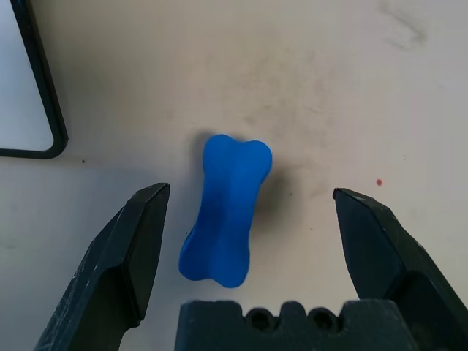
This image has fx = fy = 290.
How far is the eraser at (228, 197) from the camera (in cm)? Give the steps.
Actual size ≈ 6.1 cm
Opposite edges: (210, 279), (241, 141)
Size in pixels = √((241 - 210)² + (279 - 141)²) = 141 px
Distance = focal length · actual size / size in pixels = 290 · 6.1 / 141 = 12.5 cm
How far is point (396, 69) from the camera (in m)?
0.146
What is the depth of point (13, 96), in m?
0.132
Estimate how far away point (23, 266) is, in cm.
14.0
